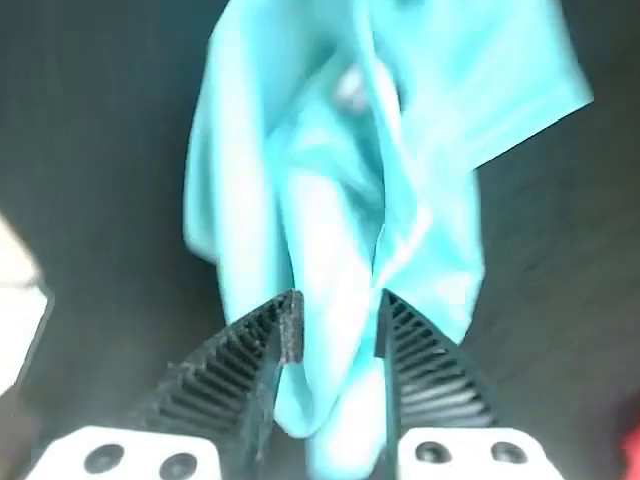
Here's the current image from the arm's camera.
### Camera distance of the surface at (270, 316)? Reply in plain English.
By my estimate, the surface at (270, 316) is 12.3 cm from the camera.

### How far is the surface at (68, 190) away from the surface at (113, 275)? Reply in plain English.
The surface at (68, 190) and the surface at (113, 275) are 5.4 cm apart.

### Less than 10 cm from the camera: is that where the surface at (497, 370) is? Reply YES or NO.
NO

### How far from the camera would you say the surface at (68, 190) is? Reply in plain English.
The estimated depth of the surface at (68, 190) from the camera is 25.5 cm.

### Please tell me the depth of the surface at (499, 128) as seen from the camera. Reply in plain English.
The depth at the surface at (499, 128) is 24.3 cm.

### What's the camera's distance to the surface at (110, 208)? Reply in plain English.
From where the picture was taken, the surface at (110, 208) is about 25.9 cm away.

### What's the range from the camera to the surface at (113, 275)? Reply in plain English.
The surface at (113, 275) is at a depth of 27.0 cm.

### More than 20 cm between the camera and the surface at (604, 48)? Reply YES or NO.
YES

